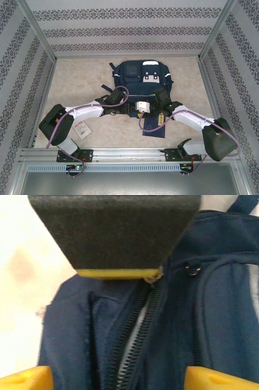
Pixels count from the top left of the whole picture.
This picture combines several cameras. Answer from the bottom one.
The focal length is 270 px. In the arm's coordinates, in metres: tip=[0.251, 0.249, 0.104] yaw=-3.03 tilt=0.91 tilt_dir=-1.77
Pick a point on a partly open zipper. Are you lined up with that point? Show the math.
Partly open zipper: at (135, 332)
Going straight down, the gripper lands at: (92, 384)
Error right in the picture: about 0.019 m
Error up in the picture: about 0.024 m
Picture right, in the arm's axes = (cos(yaw), sin(yaw)) = (cos(-3.03), sin(-3.03)) = (-0.994, -0.111)
Picture up, in the arm's axes = (-sin(yaw), cos(yaw)) = (0.111, -0.994)
Move = error right * picture right + error up * picture up = 0.019 * (-0.994, -0.111) + 0.024 * (0.111, -0.994) = (-0.016, -0.026) m
Target = tip + move = (0.251, 0.249) + (-0.016, -0.026) = (0.235, 0.223) m
Distance to move = sqrt((-0.016)^2 + (-0.026)^2) = 0.031 m
Lined up (within 0.02 m)? 0.031 >= 0.02, so no
